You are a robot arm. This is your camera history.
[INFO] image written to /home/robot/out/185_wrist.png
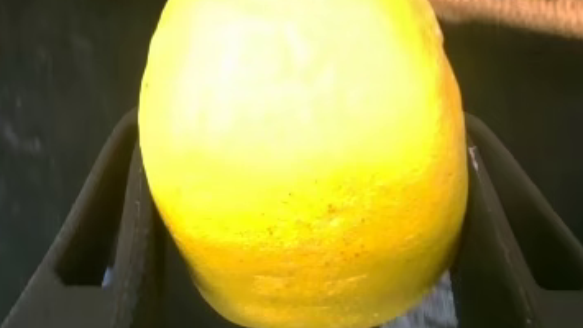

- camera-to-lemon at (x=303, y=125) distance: 8.3 cm
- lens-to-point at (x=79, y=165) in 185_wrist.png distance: 27.9 cm
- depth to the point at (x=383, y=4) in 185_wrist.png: 8.5 cm
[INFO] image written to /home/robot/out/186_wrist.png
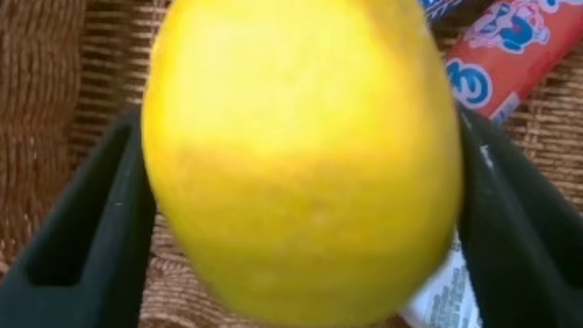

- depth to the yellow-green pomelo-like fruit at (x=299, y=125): 8.8 cm
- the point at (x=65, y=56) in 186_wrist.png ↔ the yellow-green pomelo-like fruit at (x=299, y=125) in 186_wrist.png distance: 14.2 cm
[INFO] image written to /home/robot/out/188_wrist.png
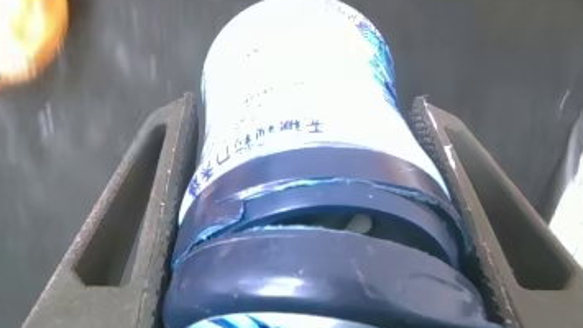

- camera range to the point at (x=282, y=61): 10.3 cm
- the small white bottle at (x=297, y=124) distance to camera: 8.6 cm
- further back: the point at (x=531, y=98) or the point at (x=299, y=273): the point at (x=531, y=98)
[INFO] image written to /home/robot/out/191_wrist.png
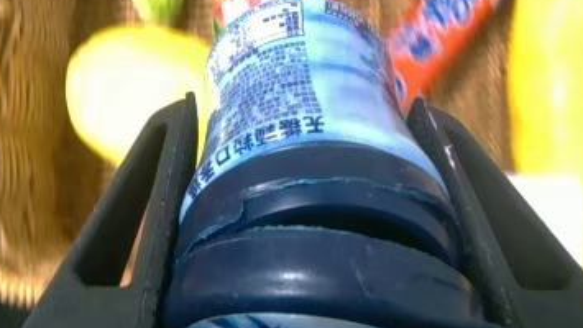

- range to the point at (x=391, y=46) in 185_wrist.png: 8.5 cm
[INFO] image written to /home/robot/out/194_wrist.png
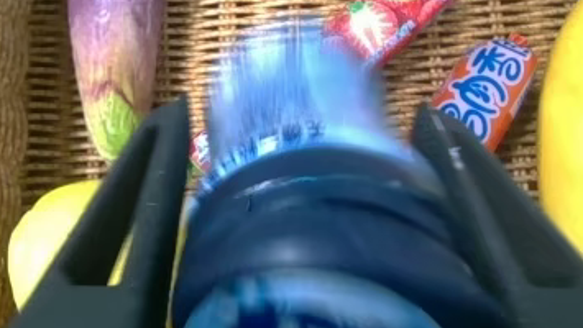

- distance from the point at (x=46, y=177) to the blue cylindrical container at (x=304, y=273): 18.5 cm
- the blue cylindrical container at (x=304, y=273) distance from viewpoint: 6.7 cm
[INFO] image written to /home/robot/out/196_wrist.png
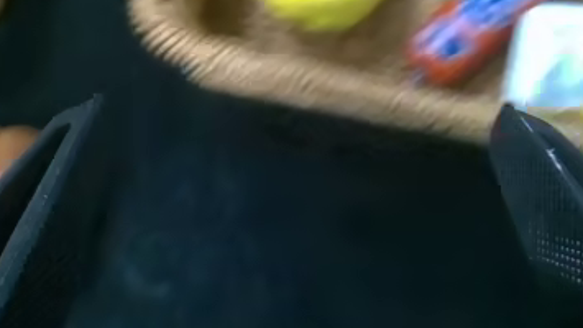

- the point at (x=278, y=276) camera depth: 25.4 cm
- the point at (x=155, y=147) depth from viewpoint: 25.5 cm
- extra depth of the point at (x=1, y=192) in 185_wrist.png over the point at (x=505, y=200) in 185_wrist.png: 17.8 cm
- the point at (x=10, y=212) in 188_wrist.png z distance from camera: 27.8 cm
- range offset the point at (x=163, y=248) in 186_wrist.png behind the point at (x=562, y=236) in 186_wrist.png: 12.4 cm
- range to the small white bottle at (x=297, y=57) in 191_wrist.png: 10.1 cm
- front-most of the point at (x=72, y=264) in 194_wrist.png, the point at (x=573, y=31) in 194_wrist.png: the point at (x=72, y=264) in 194_wrist.png
